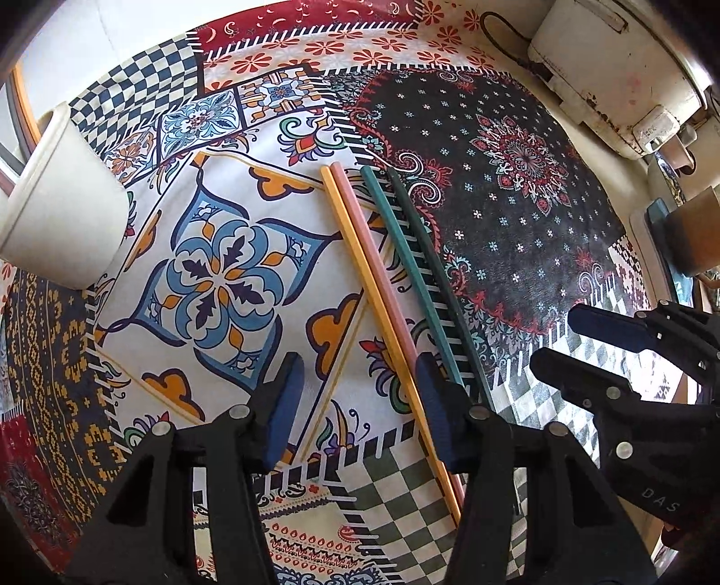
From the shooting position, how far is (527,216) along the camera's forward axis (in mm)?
166

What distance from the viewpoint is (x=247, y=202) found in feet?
0.466

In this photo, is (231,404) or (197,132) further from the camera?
(197,132)

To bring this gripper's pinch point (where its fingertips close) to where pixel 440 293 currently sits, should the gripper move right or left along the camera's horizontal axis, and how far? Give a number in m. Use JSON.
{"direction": "right", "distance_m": 0.042}

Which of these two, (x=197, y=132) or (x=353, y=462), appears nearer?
(x=353, y=462)

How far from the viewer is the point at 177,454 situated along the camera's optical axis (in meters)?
0.057

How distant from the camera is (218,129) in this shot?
0.154 meters

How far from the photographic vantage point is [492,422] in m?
0.070

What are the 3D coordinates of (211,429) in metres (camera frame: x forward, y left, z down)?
(0.064, 0.043, 0.041)

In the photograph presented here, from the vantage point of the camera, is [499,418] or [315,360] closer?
[499,418]

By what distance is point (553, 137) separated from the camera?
0.665 ft

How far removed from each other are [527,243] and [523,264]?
0.018 m

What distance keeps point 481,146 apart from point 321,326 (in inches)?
6.87

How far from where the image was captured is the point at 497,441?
0.062 metres

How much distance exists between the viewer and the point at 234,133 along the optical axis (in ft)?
0.510

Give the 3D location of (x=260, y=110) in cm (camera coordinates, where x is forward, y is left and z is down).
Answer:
(16.3, 7.4, -13.2)

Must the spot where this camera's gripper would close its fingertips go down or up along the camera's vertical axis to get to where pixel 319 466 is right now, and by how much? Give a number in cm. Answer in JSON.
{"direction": "down", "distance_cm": 5.1}

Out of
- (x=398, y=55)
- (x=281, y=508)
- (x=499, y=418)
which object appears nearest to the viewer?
(x=499, y=418)

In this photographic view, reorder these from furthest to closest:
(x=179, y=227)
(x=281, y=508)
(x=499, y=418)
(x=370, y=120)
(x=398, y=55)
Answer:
(x=398, y=55) > (x=370, y=120) > (x=179, y=227) > (x=281, y=508) > (x=499, y=418)

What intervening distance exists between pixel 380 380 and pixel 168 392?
11.1cm

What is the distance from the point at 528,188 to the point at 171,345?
255 mm

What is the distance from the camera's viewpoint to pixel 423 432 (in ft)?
0.399

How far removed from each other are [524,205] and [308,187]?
0.492 ft

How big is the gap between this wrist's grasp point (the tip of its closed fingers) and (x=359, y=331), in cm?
1.5

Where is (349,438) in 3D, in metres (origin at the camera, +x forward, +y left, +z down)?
(0.119, 0.005, 0.071)

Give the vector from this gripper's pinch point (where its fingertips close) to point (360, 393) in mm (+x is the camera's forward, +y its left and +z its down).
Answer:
(-6, 0, 14)

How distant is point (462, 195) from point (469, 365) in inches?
4.10
